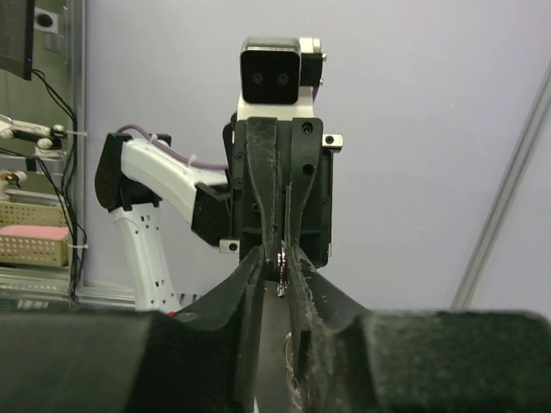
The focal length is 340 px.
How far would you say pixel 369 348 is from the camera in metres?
0.04

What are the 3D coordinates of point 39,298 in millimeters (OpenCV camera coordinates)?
(-555, 203, 772)

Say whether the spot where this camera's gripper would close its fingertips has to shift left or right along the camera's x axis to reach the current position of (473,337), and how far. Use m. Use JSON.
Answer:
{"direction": "right", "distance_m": 0.020}

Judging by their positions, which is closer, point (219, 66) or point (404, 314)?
point (404, 314)

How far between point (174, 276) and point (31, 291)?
0.32 m

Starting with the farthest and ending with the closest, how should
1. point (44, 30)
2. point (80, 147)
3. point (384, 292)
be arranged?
point (384, 292) → point (80, 147) → point (44, 30)

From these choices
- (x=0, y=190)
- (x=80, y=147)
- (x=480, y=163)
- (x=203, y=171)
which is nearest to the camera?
(x=203, y=171)

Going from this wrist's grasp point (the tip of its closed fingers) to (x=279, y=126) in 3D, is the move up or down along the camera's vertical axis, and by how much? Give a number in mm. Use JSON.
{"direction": "up", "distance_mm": 75}

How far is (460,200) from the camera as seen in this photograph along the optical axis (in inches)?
33.81

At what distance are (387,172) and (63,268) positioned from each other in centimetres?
85.4

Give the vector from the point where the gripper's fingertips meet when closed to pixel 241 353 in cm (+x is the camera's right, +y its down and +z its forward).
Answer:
(-0.8, 1.4, -7.2)

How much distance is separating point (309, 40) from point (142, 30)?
0.57 metres

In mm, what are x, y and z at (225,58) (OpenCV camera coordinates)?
(-109, -315, 698)

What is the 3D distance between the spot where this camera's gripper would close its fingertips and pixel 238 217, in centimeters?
10.1

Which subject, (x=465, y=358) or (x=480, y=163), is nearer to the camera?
(x=465, y=358)

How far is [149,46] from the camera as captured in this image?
0.68 metres

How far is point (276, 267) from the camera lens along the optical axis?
15.4 cm

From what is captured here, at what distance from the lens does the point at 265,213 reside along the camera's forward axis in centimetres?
18.1

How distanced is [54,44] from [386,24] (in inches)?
26.21

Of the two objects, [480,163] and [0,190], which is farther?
[0,190]

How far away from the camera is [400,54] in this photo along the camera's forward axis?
0.73 meters

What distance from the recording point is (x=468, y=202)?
86.3 centimetres

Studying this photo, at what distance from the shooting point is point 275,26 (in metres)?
0.69

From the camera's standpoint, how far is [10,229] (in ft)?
2.95

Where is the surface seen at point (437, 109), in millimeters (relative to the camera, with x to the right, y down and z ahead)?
(370, -234, 778)

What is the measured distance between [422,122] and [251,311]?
803mm

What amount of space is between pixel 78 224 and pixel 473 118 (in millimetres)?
948
